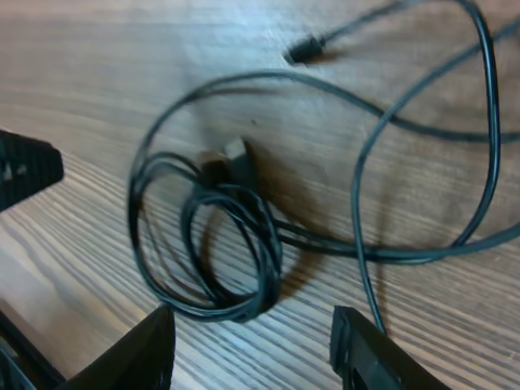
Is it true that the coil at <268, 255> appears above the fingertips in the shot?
Yes.
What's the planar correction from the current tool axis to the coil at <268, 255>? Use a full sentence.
The alignment correction needed for the coil at <268, 255> in the end effector's frame is 0.2 inches to the right and 1.6 inches down.
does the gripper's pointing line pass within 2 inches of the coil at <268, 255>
yes
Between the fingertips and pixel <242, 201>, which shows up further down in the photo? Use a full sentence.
In the photo, the fingertips appear further down.
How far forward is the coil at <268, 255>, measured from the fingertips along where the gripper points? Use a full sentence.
The axial distance from the jaws to the coil at <268, 255> is 3.6 inches.
